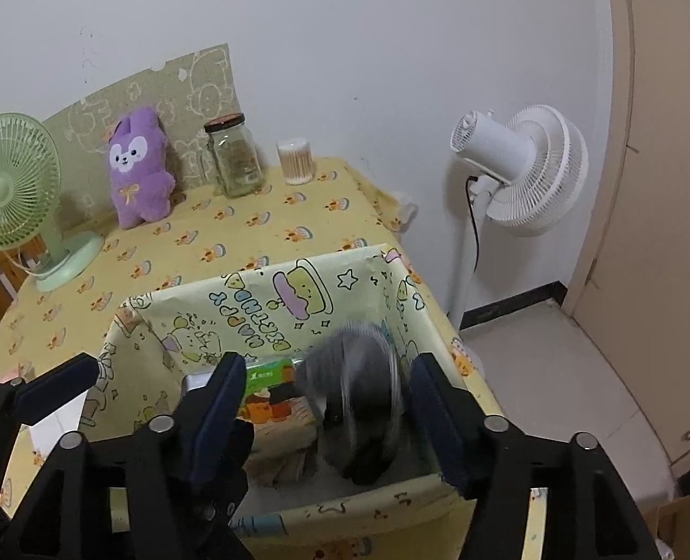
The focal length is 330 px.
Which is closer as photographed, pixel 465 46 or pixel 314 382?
pixel 314 382

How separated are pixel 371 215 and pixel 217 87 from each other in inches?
15.64

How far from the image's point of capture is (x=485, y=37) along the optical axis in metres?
0.537

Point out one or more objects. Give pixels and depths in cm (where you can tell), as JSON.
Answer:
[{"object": "purple plush toy", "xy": [138, 166], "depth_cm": 47.1}, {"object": "green desk fan", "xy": [8, 188]}, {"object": "cotton swab tub", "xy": [295, 160], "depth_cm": 52.5}, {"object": "white floor fan", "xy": [527, 172], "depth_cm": 53.5}, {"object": "cartoon-print box", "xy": [251, 298], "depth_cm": 21.0}, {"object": "glass jar", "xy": [235, 157]}]

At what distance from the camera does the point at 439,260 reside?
903 mm

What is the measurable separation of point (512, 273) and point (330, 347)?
40.80 inches

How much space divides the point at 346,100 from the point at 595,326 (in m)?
1.159

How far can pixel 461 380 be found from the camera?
0.130 metres

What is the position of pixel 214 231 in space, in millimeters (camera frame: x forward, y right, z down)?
(460, -194, -73)

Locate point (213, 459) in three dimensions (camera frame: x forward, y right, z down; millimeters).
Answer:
(74, -35, 49)

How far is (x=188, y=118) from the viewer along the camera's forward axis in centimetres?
53.0

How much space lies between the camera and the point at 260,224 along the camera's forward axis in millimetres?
452

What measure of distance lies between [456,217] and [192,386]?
765 mm

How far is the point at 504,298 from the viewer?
1113 mm

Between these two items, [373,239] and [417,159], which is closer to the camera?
[373,239]

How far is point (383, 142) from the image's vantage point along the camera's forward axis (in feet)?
2.162

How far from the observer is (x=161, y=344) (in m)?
0.216

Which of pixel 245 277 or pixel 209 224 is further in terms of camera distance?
pixel 209 224
